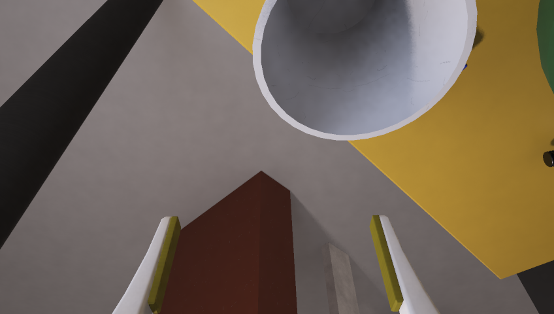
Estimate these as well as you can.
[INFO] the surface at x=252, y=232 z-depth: 136 cm
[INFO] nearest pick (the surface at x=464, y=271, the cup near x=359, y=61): The cup near x=359, y=61
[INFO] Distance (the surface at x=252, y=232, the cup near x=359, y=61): 123 cm
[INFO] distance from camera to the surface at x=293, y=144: 147 cm
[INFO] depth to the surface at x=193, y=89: 129 cm
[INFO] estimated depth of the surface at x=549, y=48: 15 cm
